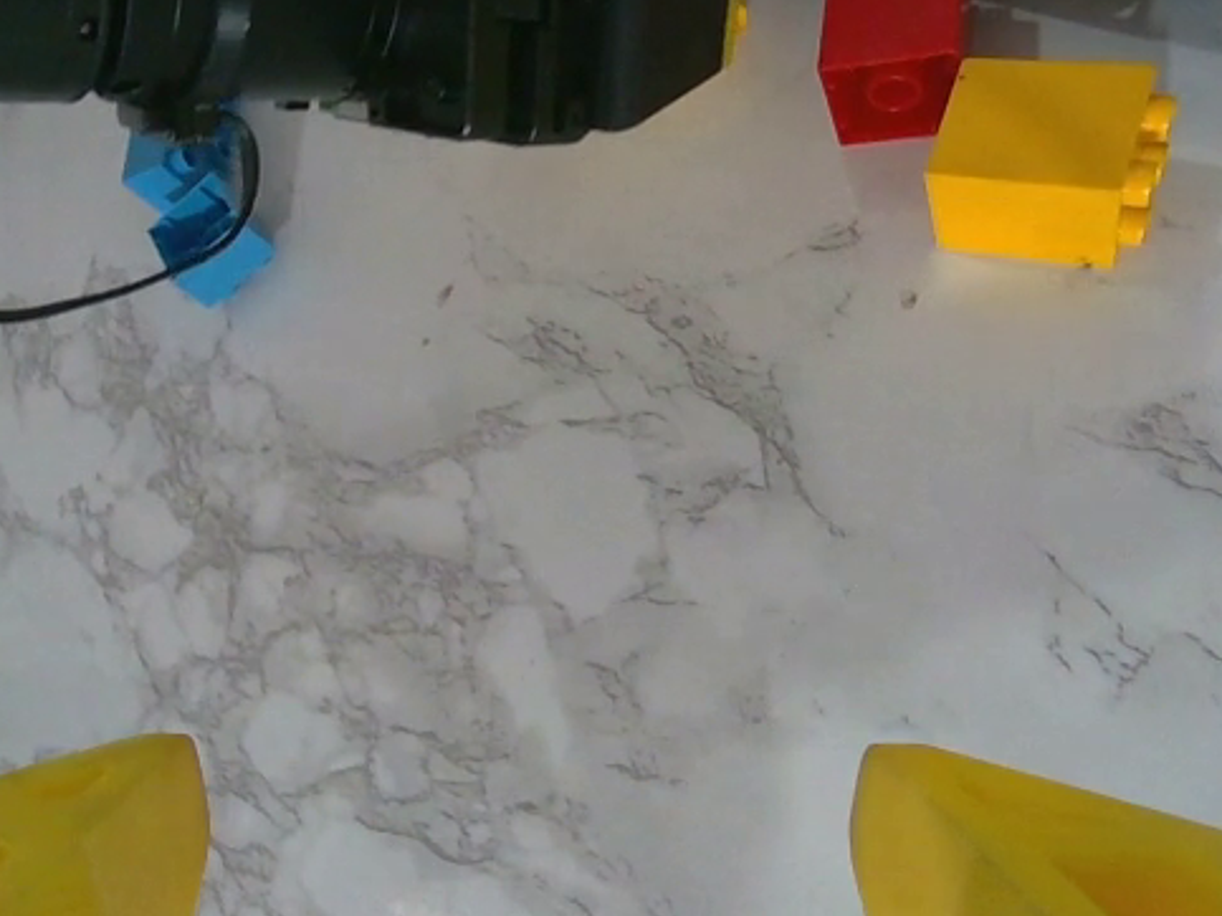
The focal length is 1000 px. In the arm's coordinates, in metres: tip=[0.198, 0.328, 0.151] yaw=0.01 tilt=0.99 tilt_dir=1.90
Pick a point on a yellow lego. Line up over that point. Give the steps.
Yellow lego: pixel (1048, 158)
Going straight down, the gripper lands at: (823, 867)
Gap right in the picture ≈ 0.071 m
Gap up in the picture ≈ 0.130 m
Picture right, in the arm's axes = (cos(yaw), sin(yaw)) = (cos(0.01), sin(0.01)) = (1.000, 0.010)
Picture up, in the arm's axes = (-sin(yaw), cos(yaw)) = (-0.010, 1.000)
Move = gap right × picture right + gap up × picture up = 0.071 × (1.000, 0.010) + 0.130 × (-0.010, 1.000) = (0.070, 0.131) m
Goal = tip + move = (0.198, 0.328) + (0.070, 0.131) = (0.268, 0.459) m
Distance to move = √(0.070² + 0.131²) = 0.149 m
Lined up before the move (within 0.02 m)? 0.149 ≥ 0.02, so no
